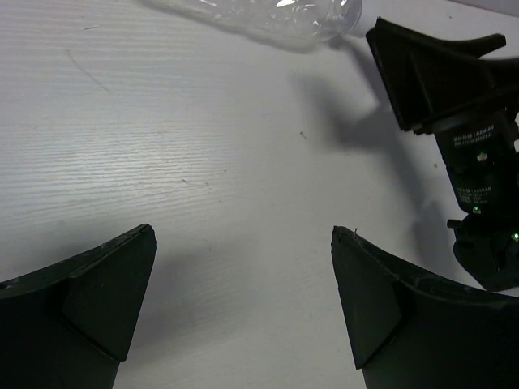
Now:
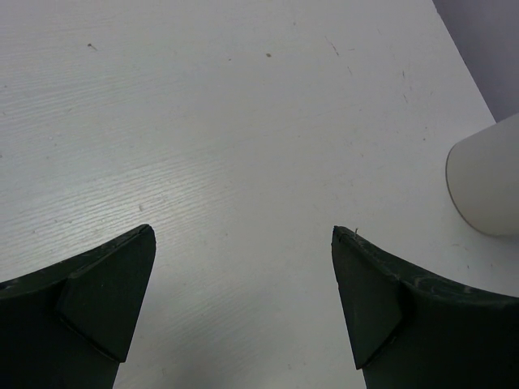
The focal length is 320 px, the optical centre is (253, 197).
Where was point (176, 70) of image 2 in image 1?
[364, 173]
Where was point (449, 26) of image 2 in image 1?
out of view
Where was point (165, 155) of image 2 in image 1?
hidden
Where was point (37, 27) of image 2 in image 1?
[264, 106]
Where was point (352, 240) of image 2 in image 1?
on the gripper
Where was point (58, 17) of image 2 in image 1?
[283, 97]
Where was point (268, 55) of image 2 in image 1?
[435, 167]
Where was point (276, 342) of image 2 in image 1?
out of view
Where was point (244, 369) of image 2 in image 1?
out of view
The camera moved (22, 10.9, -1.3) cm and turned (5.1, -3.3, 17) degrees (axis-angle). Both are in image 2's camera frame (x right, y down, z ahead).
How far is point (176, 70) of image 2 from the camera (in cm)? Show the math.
Same point in image 1: (364, 173)
Lens distortion: small
Without the rotation = (364, 173) rotated by (-5.1, 3.3, -17) degrees = (376, 166)
Disparity in x = 376 - 176 = 200 px
Pixels from centre = 376 - 253 = 123 px
Depth = (focal length · move right - pixels from centre · move ahead) / disparity = (320 · 22 - 123 · (-1.3)) / 200 = (7040 - (-159.9)) / 200 = 7199.9 / 200 = 36.0 cm
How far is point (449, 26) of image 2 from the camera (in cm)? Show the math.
Same point in image 1: out of view, so can't triangulate
Depth by eye ≈ 61.3 cm
